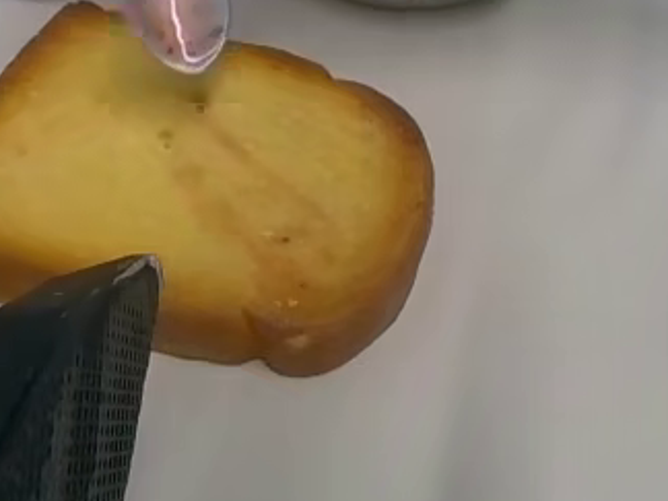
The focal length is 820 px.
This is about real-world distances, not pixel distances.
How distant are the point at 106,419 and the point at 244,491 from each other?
120mm

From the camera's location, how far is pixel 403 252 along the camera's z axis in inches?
8.63

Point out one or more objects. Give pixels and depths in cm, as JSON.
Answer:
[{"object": "jam", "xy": [184, 19], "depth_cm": 23.5}]

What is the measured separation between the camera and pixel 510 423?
0.691ft

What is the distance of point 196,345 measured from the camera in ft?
0.673

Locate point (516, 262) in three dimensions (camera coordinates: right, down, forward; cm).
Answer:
(5.5, 0.4, 24.5)

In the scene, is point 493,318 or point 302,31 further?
point 302,31

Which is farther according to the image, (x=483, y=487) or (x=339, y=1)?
(x=339, y=1)

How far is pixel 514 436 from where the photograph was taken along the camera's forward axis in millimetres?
208

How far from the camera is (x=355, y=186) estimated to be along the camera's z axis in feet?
0.751

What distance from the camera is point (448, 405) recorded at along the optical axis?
0.213 meters

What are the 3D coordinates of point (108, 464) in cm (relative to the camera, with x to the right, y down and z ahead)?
(-2.2, 2.1, 8.3)

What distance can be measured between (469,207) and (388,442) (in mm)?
85

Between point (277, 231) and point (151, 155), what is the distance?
0.046 metres

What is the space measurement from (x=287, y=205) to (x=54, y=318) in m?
0.147

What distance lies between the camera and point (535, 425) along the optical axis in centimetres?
21.0

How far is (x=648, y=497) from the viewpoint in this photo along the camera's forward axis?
20.0 cm

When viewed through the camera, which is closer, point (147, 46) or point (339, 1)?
point (147, 46)
